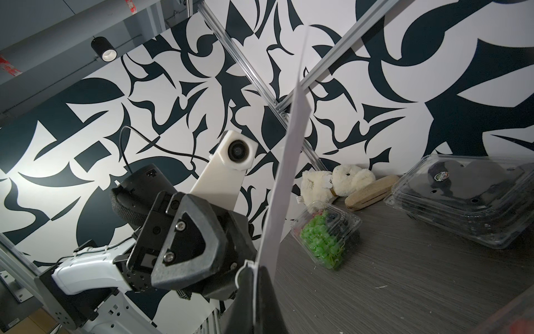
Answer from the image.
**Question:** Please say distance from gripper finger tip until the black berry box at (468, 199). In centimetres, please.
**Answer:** 39.8 cm

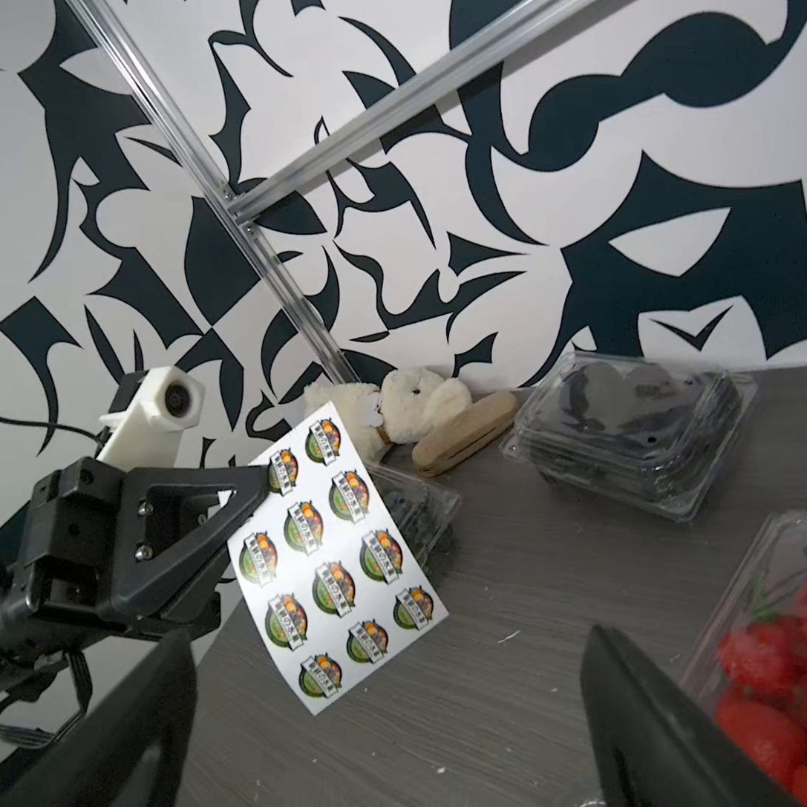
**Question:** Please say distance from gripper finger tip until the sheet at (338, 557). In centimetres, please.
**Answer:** 12.9 cm

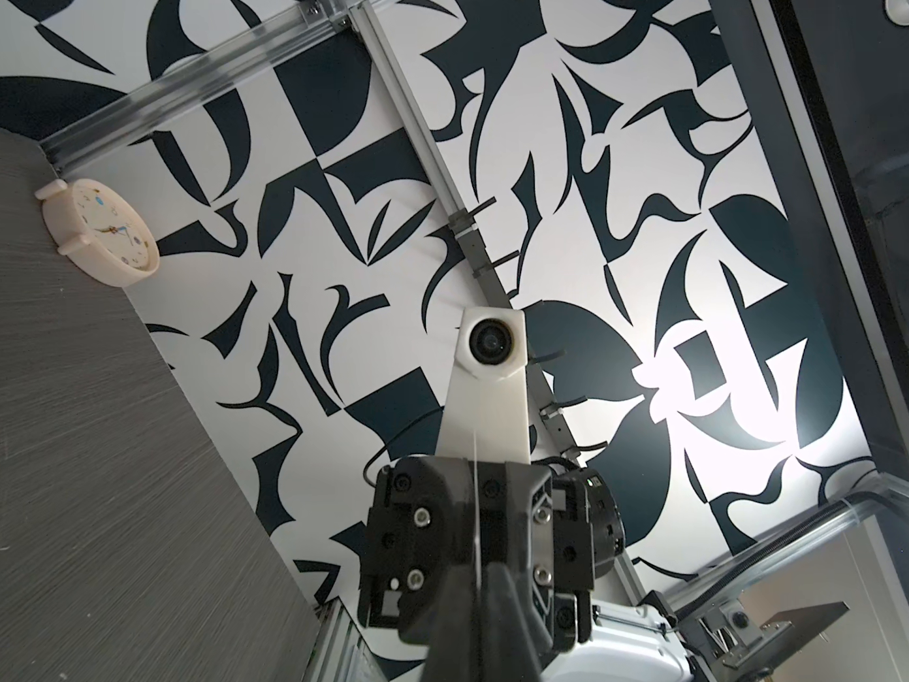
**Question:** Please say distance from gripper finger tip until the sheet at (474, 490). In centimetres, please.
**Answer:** 8.7 cm

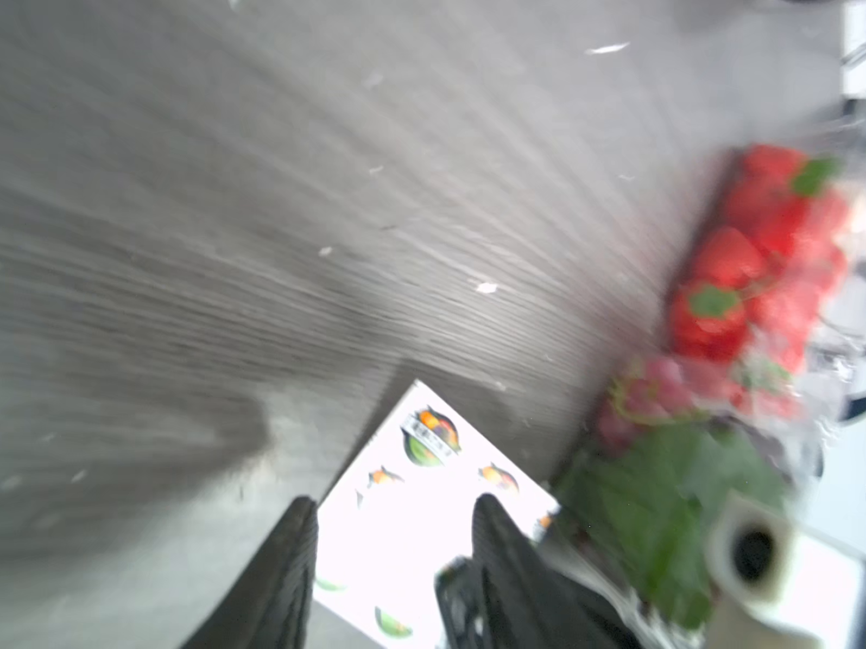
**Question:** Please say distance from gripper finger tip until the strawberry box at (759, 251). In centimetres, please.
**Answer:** 28.8 cm

